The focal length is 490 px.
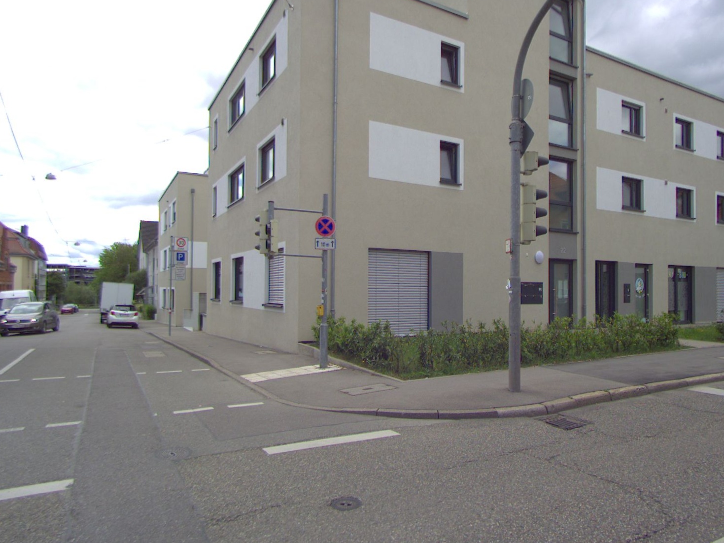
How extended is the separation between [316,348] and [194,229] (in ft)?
79.1

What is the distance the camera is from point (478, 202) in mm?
14978

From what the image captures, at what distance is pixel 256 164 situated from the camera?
15531mm

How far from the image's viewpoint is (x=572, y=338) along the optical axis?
34.3 ft

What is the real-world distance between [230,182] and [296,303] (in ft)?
29.3

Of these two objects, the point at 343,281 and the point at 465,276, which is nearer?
the point at 343,281

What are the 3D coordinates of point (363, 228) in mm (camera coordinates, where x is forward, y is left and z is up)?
(13047, -58, 1101)

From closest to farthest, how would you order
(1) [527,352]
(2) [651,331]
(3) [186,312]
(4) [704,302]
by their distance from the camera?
1. (1) [527,352]
2. (2) [651,331]
3. (4) [704,302]
4. (3) [186,312]

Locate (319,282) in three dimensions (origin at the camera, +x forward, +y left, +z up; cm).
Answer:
(1243, 109, -26)

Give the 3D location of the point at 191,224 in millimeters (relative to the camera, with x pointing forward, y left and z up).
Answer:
(32255, 11169, 2955)

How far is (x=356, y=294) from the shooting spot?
12.9m

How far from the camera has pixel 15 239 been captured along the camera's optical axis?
199 ft

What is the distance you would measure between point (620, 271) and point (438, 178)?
888 cm

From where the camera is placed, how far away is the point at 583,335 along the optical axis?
1052 cm

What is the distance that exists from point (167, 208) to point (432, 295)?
1083 inches

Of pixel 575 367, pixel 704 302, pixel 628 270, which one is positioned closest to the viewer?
pixel 575 367

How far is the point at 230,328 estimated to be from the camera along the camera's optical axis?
18.1 metres

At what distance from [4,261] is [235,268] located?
138 ft

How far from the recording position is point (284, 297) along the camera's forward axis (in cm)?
1292

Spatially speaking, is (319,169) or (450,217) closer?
(319,169)

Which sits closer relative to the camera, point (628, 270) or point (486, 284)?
point (486, 284)

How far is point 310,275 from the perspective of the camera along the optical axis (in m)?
12.3

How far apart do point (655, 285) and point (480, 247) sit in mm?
9399
